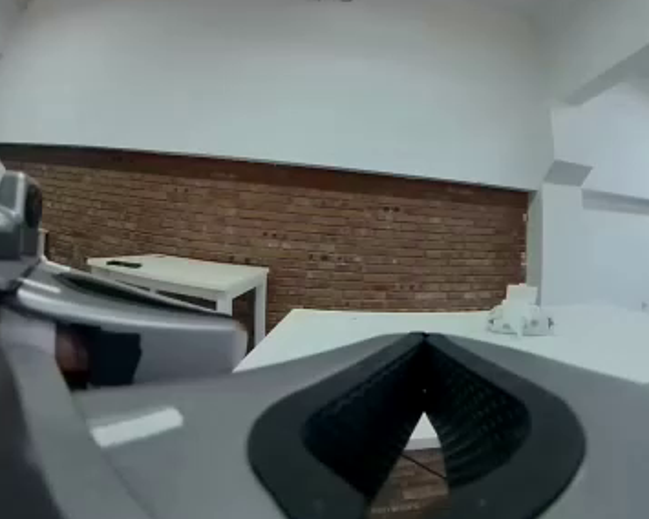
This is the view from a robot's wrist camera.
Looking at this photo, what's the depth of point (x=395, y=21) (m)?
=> 1.508 m
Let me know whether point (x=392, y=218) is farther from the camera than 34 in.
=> yes
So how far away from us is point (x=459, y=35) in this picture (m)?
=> 1.454 m
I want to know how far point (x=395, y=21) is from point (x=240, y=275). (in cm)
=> 199.7 cm
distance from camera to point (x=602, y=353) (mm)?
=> 409 mm
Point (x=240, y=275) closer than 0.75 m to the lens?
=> no
